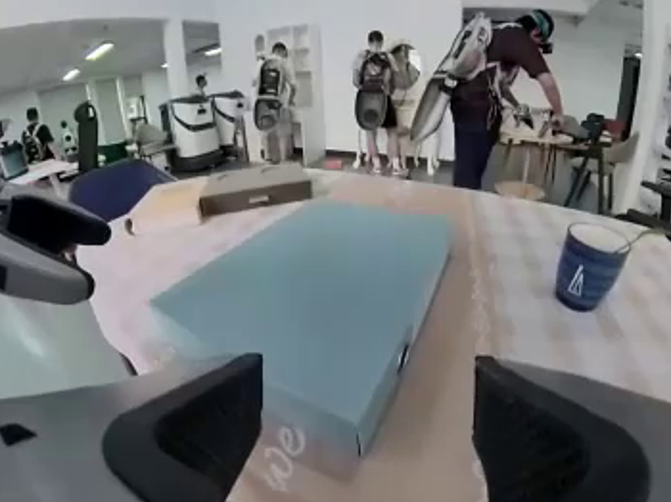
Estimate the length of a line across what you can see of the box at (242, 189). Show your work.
Physical size ≈ 23.7 cm
Opposite edges: (201, 196), (309, 178)
Size in the image = √((309 - 201)² + (196 - 178)²) = 109 px
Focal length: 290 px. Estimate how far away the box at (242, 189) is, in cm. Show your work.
Depth = focal length × physical size / size in the image = 290 × 23.7 / 109 = 63.1 cm
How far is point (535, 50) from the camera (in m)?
1.39
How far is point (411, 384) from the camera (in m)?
0.24
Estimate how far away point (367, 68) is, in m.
2.64
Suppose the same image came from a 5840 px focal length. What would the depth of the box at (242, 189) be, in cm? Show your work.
Depth = focal length × physical size / size in the image = 5840 × 23.7 / 109 = 1269.8 cm
